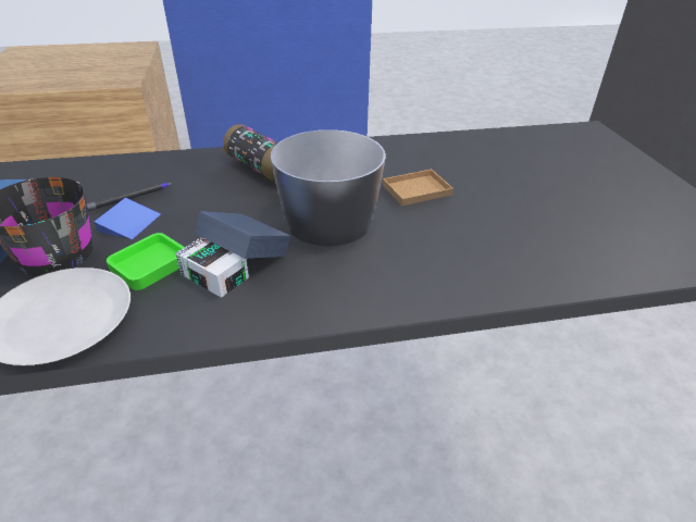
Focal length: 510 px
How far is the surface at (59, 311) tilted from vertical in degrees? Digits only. 90
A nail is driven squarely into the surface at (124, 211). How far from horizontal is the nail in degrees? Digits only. 74
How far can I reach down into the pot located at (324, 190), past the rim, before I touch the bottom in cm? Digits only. 11.1
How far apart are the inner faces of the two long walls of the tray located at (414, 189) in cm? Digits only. 7.1
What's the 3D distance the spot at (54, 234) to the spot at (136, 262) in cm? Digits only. 10.7
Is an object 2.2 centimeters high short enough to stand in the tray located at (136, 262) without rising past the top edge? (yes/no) No.
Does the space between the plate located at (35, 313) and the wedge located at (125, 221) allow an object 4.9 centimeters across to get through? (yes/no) Yes.
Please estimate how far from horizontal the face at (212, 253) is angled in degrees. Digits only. 0
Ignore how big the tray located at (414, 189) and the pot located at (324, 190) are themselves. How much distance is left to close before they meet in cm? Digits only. 6.0
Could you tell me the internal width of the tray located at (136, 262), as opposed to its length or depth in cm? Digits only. 6.6
